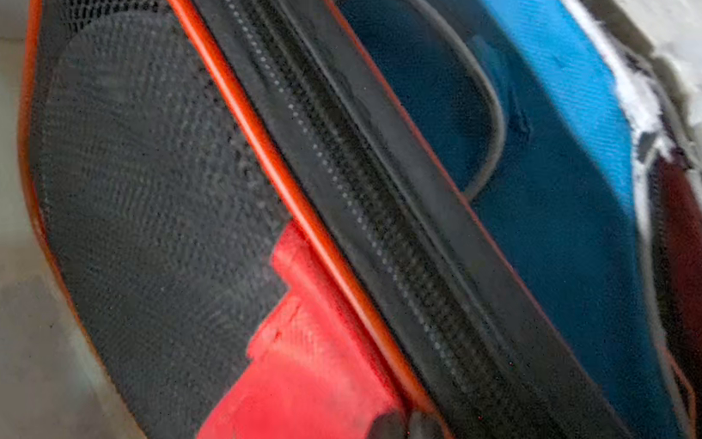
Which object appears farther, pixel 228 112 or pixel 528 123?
pixel 528 123

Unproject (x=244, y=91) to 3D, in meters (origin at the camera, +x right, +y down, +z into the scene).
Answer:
(-0.018, -0.021, 0.102)

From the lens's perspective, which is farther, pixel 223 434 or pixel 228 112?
pixel 223 434

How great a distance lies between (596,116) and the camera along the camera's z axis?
0.144m

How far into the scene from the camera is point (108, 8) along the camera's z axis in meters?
0.125

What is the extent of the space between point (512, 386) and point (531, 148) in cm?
8.1

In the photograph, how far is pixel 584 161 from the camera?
149 millimetres

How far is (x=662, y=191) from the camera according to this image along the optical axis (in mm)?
140

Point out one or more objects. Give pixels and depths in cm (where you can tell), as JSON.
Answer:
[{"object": "blue case", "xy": [503, 63], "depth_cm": 15.1}, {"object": "black-and-red pack", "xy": [164, 166], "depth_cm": 13.5}, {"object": "maroon case", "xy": [692, 282]}]

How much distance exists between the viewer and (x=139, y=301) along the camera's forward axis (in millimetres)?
167

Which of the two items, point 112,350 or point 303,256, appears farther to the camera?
point 112,350

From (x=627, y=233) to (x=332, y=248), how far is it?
3.64 inches

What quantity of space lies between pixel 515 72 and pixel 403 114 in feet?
0.208

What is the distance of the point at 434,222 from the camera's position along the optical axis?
3.79 inches

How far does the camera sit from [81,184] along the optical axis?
0.168m

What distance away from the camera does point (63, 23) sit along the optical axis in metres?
0.139

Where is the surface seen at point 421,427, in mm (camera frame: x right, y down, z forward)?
(11, 29, 94)

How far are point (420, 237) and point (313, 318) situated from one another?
2.7 centimetres
